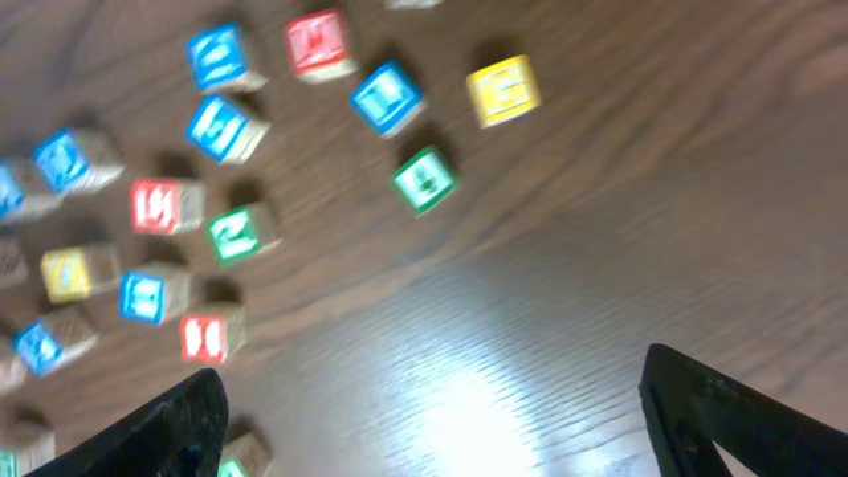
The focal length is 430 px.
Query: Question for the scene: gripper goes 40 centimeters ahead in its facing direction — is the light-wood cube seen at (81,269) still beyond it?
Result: Nope.
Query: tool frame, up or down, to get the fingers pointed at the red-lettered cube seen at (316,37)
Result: The gripper should go up.
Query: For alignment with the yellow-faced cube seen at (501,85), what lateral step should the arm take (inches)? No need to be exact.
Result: Close to 2 inches right.
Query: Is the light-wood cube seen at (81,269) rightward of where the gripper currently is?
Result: Nope.
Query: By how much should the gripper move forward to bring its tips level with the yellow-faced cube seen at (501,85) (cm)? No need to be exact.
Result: 18 centimeters from the fingertips.
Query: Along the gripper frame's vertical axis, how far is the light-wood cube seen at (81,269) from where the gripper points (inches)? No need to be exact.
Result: You'd move 3 inches down.
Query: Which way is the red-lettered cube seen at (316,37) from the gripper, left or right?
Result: Confirmed: left.
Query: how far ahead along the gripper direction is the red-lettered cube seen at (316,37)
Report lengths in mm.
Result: Roughly 201 millimeters ahead of the tips.
